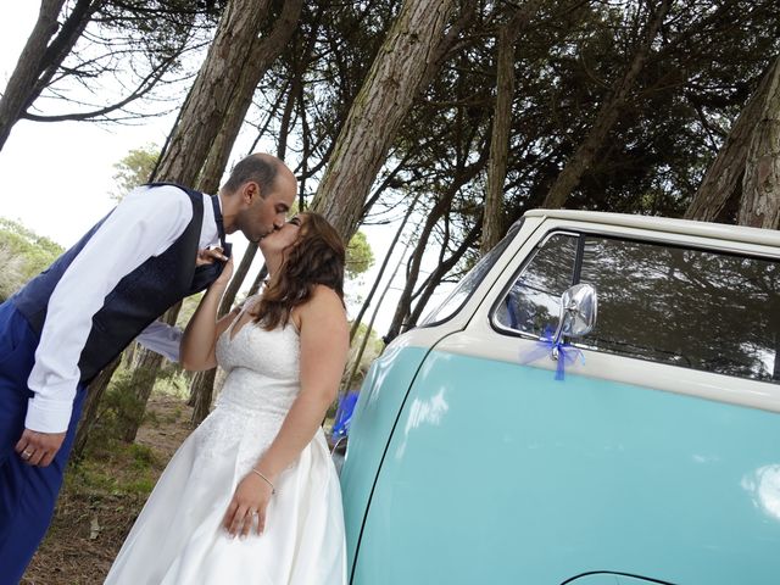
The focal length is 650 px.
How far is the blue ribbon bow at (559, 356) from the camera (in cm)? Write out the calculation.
Edge pixels: (537, 339), (584, 364)
Physical span ≈ 15.1 cm
Span in the image = √((584 - 537)² + (364 - 339)²) = 53 px
Depth = focal length × physical span / span in the image = 650 × 15.1 / 53 = 185.2 cm
